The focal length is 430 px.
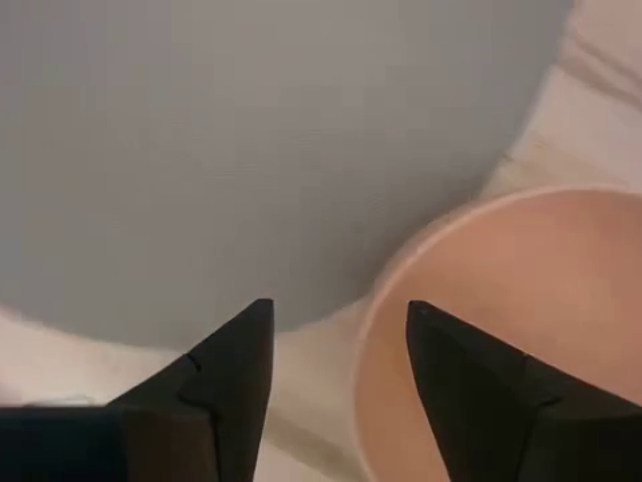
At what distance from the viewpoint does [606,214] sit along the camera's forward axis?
0.225 m

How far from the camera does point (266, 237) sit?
0.237m

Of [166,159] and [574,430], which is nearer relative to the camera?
[574,430]

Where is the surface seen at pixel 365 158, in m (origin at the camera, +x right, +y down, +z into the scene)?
(0.023, -0.042, 0.226)

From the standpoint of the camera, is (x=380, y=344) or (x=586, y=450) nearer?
(x=586, y=450)

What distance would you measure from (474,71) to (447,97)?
0.017m

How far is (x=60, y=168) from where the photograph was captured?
0.770 ft

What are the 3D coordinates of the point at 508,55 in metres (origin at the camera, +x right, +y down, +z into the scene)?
(0.091, -0.090, 0.214)

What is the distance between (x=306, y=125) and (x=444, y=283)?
111 mm

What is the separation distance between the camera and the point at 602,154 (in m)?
0.221

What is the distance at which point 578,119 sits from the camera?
0.717 ft

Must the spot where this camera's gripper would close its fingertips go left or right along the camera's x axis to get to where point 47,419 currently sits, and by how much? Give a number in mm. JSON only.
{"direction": "left", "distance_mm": 28}

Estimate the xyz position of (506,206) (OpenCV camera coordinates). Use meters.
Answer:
(0.095, -0.017, 0.227)

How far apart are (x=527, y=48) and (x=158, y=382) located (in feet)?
0.738

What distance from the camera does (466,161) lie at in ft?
0.737

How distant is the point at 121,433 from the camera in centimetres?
3.5

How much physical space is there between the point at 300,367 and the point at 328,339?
2.4 cm

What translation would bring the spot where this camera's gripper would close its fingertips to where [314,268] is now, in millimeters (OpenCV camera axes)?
(-9, -4, 129)

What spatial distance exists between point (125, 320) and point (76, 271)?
0.130ft

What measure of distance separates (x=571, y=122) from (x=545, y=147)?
0.017 meters

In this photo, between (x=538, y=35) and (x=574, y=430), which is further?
(x=538, y=35)

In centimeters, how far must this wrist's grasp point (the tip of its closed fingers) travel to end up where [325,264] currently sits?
12.9

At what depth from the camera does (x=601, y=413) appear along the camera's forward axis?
57 mm

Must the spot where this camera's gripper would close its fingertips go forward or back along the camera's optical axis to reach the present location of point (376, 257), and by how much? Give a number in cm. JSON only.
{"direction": "forward", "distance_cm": 12.7}

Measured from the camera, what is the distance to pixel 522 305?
0.779 feet
